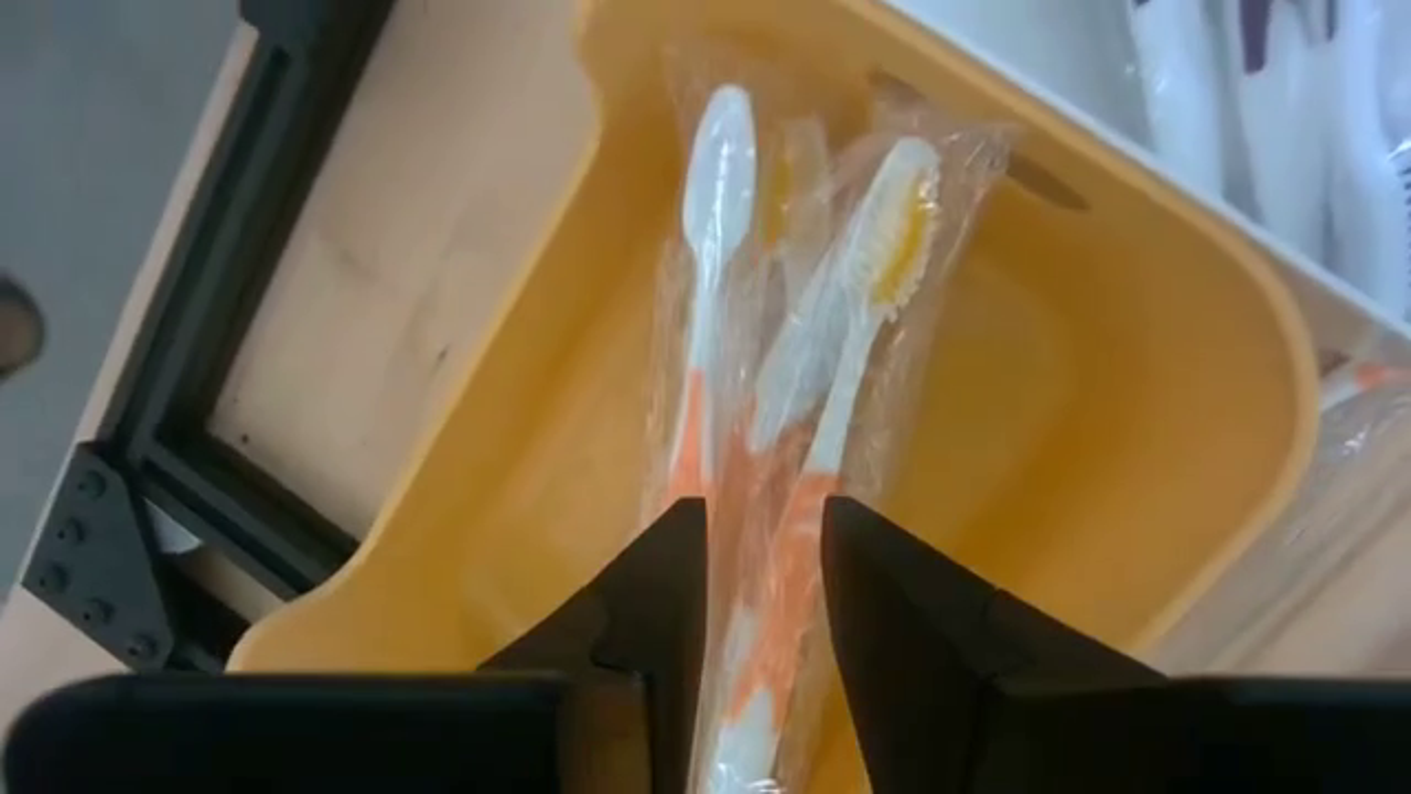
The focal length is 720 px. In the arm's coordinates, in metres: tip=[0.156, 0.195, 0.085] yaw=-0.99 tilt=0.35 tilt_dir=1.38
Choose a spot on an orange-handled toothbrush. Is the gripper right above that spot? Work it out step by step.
Orange-handled toothbrush: pixel (849, 376)
Where the gripper would land: (804, 485)
Offset right in the image ~ 0.008 m
Offset up in the image ~ 0.022 m
Image right, in the arm's axes = (cos(yaw), sin(yaw)) = (cos(-0.99), sin(-0.99)) = (0.549, -0.836)
Image up, in the arm's axes = (-sin(yaw), cos(yaw)) = (0.836, 0.549)
Move = offset right * image right + offset up * image up = 0.008 * (0.549, -0.836) + 0.022 * (0.836, 0.549) = (0.023, 0.005) m
New position = tip + move = (0.156, 0.195) + (0.023, 0.005) = (0.179, 0.200) m
Length of the move = sqrt(0.023**2 + 0.005**2) = 0.024 m
Lined up (within 0.02 m)? 0.024 >= 0.02, so no
